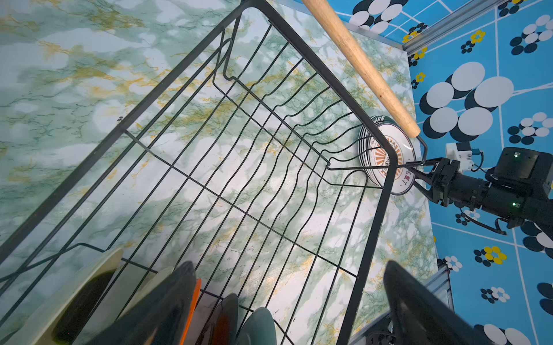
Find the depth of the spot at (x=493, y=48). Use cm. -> around 53.5 centimetres
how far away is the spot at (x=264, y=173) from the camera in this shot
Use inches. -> around 14.2 inches
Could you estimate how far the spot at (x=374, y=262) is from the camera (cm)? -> around 48.9 centimetres
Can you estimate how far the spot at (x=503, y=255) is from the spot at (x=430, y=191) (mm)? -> around 323 millimetres
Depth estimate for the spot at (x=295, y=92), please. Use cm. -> around 41.6 centimetres
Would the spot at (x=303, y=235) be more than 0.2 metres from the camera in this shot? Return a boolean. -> true
